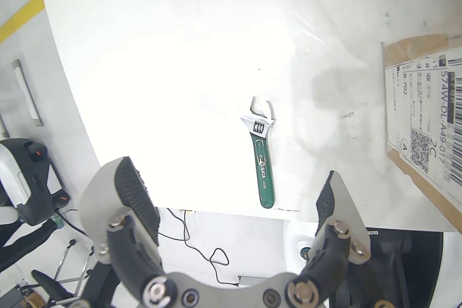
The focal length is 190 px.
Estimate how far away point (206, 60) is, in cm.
23.1
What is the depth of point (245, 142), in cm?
25.7
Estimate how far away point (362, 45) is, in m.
0.179
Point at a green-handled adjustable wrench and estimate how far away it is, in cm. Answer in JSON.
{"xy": [259, 123], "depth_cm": 23.5}
